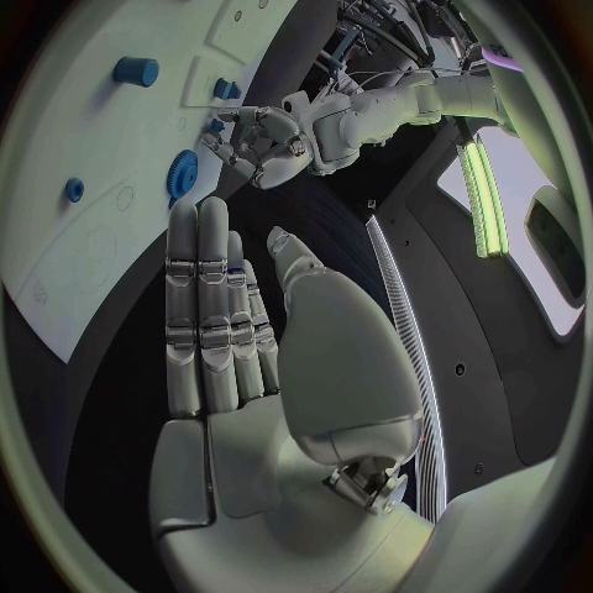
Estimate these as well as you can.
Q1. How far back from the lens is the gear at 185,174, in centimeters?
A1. In this image, the depth of the gear at 185,174 is roughly 16.5 centimetres.

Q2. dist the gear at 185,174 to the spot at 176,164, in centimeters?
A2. Taking depth into account, the gear at 185,174 and the spot at 176,164 are 1.8 centimetres apart.

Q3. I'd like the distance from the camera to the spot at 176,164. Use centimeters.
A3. The z-distance from the camera to the spot at 176,164 is 14.8 centimetres.

